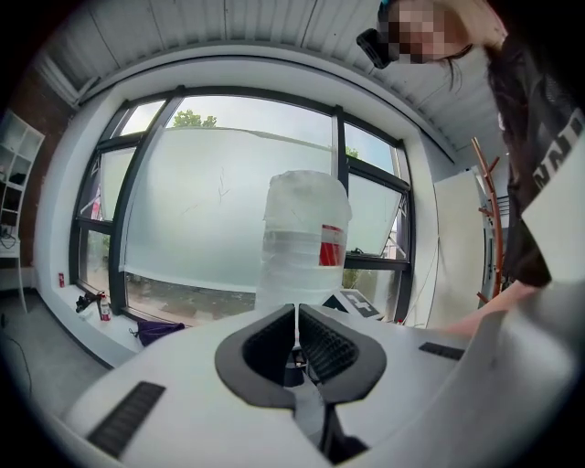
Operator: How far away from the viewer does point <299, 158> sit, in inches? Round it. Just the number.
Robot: 40
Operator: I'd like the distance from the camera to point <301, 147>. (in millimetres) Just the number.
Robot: 1035
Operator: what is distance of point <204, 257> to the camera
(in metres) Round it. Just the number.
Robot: 0.84
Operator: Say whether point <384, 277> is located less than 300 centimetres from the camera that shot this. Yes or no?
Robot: yes
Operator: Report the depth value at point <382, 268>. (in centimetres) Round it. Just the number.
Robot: 106
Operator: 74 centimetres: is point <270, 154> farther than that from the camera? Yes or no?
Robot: yes
